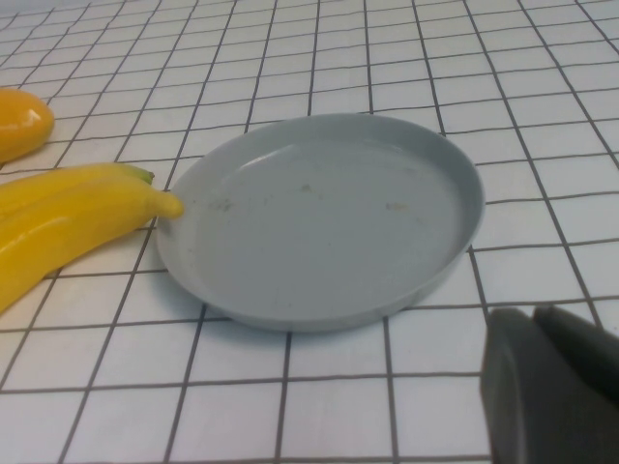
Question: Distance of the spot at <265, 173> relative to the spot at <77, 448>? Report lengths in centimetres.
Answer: That's roughly 20.8 cm.

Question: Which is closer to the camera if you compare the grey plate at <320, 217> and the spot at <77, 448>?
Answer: The closer one is the spot at <77, 448>.

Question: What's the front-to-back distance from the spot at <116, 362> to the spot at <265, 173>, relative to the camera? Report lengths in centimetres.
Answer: Around 9.9 cm deeper.

